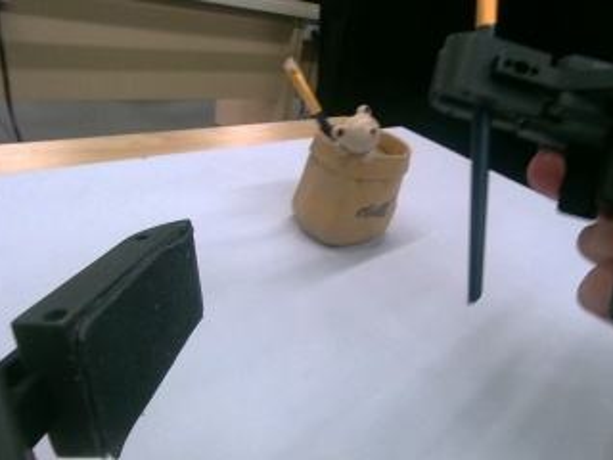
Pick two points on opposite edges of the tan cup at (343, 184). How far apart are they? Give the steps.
Physical span ~ 7.5 cm
Endpoints: (304, 171), (395, 201)
Span in pixels = sqrt((395 - 304)**2 + (201 - 171)**2) = 96 px
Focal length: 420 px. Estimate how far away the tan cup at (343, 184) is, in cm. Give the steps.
Distance from the camera = focal length * physical span / span in pixels = 420 * 7.5 / 96 = 32.8 cm
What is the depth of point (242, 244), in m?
0.30
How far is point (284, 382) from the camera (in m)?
0.21
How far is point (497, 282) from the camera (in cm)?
33.7
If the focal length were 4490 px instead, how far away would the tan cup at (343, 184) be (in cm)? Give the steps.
Distance from the camera = focal length * physical span / span in pixels = 4490 * 7.5 / 96 = 350.8 cm
